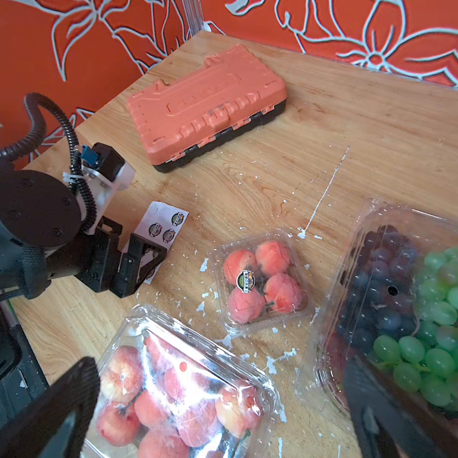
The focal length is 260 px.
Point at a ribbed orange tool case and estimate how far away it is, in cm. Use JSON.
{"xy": [208, 106], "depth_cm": 44.6}
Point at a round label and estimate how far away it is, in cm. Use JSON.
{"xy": [246, 278], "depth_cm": 29.4}
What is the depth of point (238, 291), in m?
0.293
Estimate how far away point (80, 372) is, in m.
0.085
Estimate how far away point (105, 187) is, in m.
0.269
